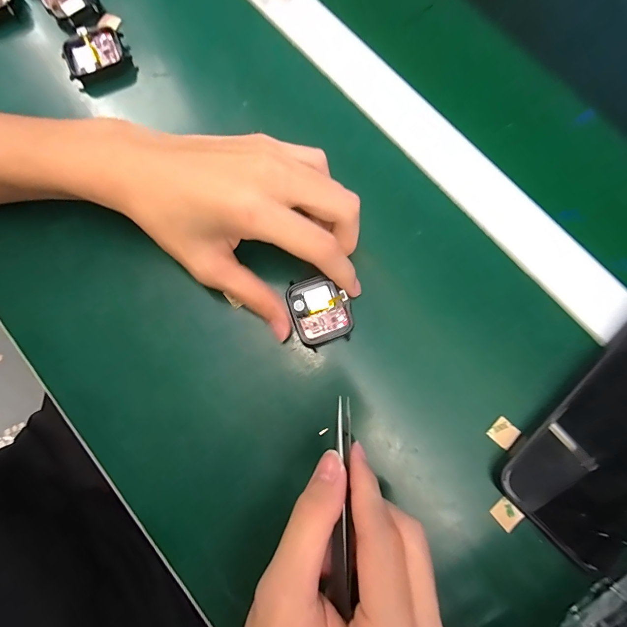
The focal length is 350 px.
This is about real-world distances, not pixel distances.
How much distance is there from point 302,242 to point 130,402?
163 millimetres

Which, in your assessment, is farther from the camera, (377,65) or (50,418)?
(50,418)

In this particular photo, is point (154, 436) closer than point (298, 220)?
No

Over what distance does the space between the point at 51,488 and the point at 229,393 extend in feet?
0.877

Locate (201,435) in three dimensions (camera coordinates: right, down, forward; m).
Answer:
(-0.074, 0.080, 0.232)

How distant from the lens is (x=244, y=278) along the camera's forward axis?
21.8 centimetres

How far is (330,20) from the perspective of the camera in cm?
28.3

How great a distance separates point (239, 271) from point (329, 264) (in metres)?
0.056

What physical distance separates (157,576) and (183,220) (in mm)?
342

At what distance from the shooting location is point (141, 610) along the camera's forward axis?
0.319 meters

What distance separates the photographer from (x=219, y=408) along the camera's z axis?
9.19 inches

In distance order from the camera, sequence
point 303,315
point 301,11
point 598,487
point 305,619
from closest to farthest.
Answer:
point 305,619
point 303,315
point 598,487
point 301,11

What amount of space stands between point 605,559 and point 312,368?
0.208 meters

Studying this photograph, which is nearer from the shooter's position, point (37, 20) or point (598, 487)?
point (598, 487)

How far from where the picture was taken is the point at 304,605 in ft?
0.507

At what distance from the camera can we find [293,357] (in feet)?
0.774

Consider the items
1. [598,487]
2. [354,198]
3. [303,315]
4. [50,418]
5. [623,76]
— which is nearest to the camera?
[354,198]

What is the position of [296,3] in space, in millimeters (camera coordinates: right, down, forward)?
(-14, -253, 287)

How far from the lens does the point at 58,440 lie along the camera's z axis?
39.1 centimetres

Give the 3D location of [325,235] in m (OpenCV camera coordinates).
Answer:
(0.006, -0.044, 0.196)

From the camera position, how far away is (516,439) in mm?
222

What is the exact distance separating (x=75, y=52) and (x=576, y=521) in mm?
512

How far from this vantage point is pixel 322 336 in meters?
0.231
